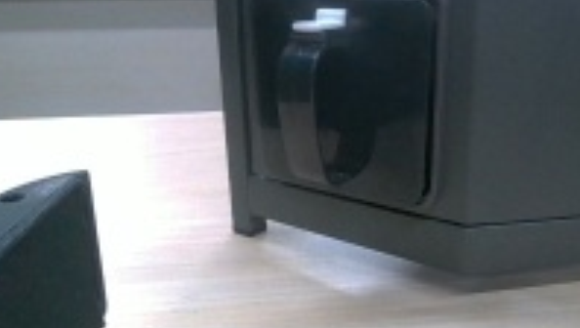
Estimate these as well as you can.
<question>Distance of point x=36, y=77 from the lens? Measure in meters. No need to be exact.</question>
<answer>1.56 meters.</answer>
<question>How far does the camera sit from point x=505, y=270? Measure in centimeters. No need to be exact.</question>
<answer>24 centimeters.</answer>
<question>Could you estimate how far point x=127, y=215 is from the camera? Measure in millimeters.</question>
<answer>353 millimeters.</answer>
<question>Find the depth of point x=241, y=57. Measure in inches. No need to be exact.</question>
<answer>11 inches.</answer>
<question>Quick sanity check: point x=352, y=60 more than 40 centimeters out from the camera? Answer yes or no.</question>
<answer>No.</answer>
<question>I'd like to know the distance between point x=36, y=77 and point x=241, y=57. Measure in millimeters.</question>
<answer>1408 millimeters.</answer>
